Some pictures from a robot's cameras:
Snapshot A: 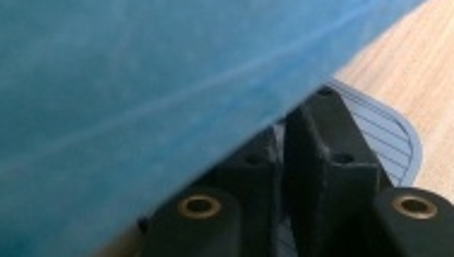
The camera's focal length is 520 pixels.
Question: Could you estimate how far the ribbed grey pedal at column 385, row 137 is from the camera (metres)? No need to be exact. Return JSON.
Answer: {"value_m": 0.13}

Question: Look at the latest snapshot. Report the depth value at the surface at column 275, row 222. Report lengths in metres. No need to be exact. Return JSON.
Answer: {"value_m": 0.08}

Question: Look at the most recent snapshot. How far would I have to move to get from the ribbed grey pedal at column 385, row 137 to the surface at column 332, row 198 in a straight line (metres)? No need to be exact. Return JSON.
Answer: {"value_m": 0.06}

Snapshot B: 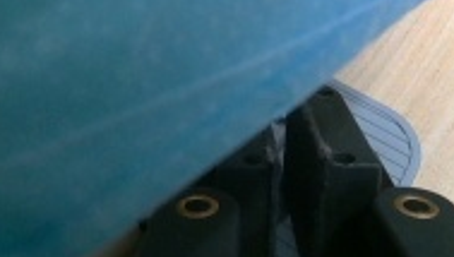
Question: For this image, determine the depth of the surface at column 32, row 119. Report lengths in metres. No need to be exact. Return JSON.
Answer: {"value_m": 0.08}

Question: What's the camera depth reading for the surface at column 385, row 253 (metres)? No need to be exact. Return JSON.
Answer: {"value_m": 0.06}

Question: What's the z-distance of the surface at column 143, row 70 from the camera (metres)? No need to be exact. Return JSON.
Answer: {"value_m": 0.08}

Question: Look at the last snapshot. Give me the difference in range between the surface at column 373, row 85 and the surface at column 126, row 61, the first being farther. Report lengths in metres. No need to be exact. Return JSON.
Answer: {"value_m": 0.06}

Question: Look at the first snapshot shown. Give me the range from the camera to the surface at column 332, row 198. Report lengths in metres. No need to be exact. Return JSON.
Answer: {"value_m": 0.07}

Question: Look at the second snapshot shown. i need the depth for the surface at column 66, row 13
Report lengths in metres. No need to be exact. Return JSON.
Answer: {"value_m": 0.08}

